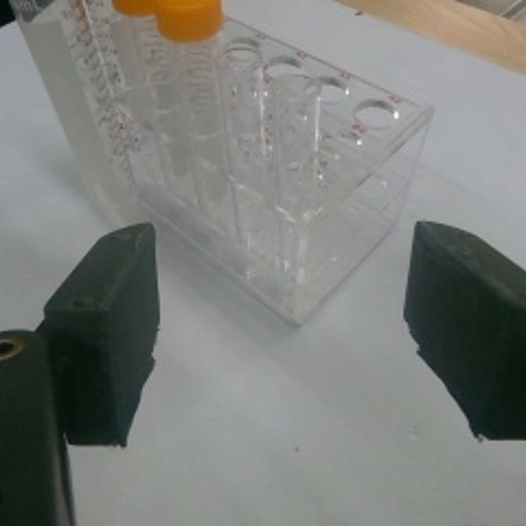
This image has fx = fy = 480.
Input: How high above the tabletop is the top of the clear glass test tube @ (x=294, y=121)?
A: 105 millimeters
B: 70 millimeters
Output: B
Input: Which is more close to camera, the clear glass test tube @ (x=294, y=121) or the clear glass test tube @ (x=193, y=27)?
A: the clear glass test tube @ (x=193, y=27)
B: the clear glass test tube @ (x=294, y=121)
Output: A
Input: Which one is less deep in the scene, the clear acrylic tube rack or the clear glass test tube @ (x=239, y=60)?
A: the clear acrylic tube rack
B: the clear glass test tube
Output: A
